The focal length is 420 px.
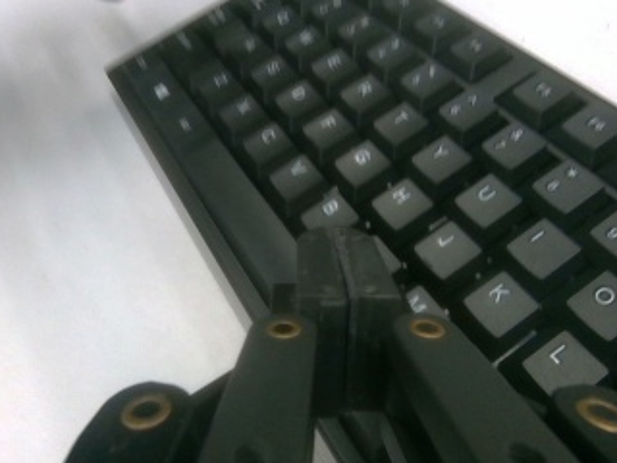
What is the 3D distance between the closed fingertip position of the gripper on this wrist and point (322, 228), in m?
0.015

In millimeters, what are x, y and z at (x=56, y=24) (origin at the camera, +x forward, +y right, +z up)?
(234, -145, 119)

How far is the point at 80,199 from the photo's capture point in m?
0.170

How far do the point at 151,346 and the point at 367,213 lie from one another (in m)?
0.082

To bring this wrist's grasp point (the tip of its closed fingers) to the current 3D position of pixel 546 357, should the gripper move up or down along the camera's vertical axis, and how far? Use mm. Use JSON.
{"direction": "down", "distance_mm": 23}

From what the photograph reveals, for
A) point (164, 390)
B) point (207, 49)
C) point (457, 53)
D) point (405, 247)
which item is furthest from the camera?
point (207, 49)

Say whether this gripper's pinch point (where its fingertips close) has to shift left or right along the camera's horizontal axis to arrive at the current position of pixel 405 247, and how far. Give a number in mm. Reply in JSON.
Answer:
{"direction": "right", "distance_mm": 23}

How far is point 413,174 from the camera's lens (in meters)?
0.130

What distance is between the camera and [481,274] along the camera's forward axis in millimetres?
112

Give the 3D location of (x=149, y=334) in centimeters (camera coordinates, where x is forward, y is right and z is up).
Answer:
(13.7, -5.3, -3.4)

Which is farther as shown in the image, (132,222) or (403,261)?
(132,222)

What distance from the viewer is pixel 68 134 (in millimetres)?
190

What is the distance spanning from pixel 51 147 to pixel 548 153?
0.654 feet

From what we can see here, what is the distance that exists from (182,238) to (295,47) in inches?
3.39

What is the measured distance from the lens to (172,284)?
0.145 m

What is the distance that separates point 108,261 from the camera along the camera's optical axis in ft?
0.503

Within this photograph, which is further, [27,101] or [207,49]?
[27,101]

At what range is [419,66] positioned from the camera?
14.7cm

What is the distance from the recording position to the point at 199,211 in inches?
5.57

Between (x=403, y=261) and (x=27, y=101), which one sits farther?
(x=27, y=101)

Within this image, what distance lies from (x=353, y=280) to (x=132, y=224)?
0.367 feet

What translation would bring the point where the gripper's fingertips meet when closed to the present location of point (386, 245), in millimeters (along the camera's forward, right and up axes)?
(10, 18, 2)

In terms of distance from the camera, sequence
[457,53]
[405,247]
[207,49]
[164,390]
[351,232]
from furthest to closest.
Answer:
[207,49] → [457,53] → [405,247] → [351,232] → [164,390]

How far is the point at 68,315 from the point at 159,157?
6.6 centimetres

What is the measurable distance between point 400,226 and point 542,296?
4.0 cm

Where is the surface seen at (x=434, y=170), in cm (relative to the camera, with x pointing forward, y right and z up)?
(12.7, 3.8, 1.8)

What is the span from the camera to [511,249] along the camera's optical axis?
0.112 m
